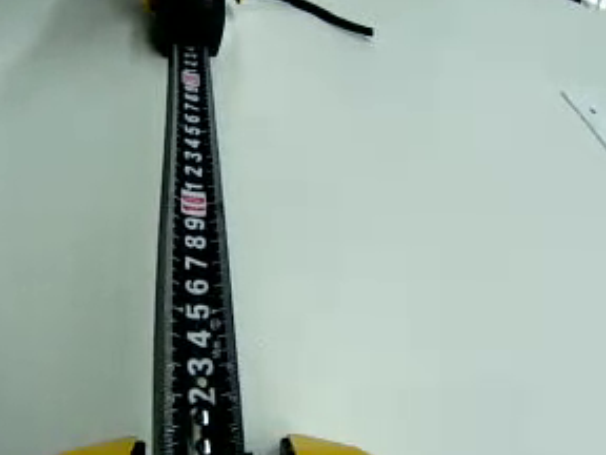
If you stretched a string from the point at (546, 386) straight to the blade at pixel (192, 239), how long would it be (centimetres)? 16.1
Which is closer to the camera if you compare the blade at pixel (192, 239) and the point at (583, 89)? blade at pixel (192, 239)
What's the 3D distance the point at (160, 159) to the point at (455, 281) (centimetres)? 15.0
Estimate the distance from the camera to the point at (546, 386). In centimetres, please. 16.3
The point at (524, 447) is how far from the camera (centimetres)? 14.5
